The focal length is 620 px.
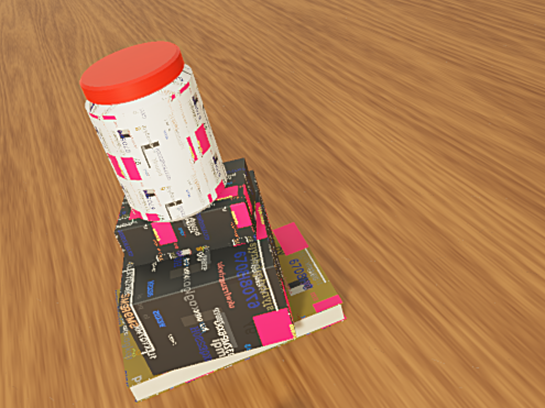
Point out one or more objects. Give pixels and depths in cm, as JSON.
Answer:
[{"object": "jar", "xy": [154, 131], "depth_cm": 43.5}, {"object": "box", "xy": [208, 301], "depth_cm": 48.7}]

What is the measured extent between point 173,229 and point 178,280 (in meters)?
0.04

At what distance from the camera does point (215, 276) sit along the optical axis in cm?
48.2

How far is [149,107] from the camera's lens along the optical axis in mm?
425

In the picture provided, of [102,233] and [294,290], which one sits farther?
[102,233]

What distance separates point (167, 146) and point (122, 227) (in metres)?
0.09

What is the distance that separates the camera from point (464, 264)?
1.896ft

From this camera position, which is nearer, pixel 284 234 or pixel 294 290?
pixel 294 290

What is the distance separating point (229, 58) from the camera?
114.7 centimetres

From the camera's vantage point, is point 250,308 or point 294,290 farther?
point 294,290

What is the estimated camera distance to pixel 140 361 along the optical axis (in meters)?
0.54

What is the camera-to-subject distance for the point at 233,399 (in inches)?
20.21

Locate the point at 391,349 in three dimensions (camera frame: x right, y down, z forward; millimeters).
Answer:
(99, 121, 518)

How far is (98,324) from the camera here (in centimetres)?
62.9

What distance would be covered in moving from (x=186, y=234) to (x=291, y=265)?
0.452ft

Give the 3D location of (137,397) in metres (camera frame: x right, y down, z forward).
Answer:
(-0.118, 0.169, 0.533)

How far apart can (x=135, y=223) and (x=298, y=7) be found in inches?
36.01

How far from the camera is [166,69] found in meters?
0.43
